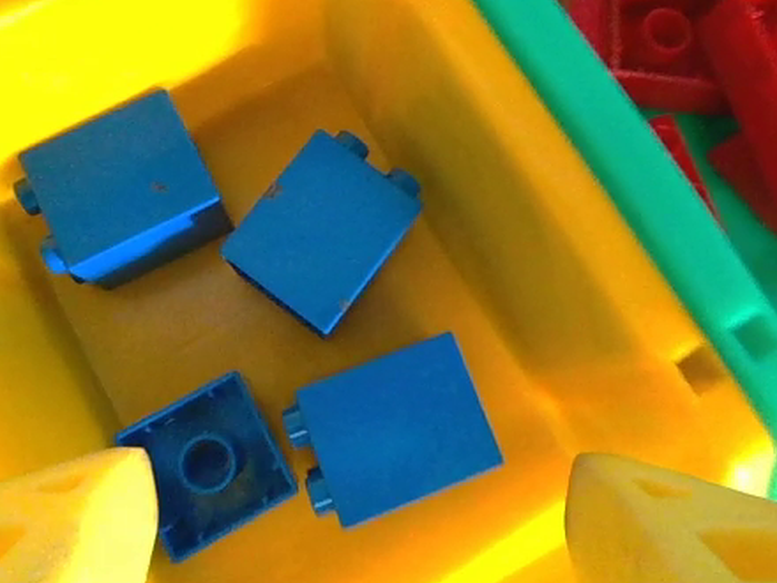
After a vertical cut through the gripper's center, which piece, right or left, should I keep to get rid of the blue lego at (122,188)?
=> right
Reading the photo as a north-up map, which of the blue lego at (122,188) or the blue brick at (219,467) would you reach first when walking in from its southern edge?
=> the blue brick
